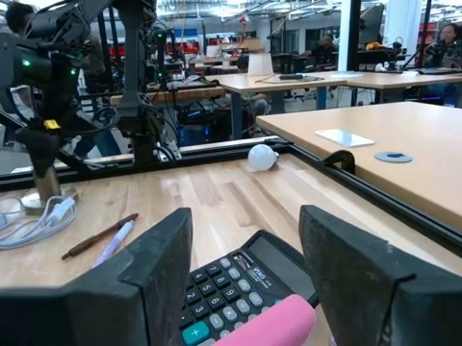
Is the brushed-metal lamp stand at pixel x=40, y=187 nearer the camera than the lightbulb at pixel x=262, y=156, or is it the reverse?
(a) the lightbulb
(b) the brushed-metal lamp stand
(b) the brushed-metal lamp stand

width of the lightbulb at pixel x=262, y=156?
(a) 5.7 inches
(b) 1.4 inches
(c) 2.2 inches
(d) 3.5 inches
(c) 2.2 inches

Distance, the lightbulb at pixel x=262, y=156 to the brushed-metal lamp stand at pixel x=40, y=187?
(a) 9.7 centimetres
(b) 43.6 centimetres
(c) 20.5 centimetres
(b) 43.6 centimetres

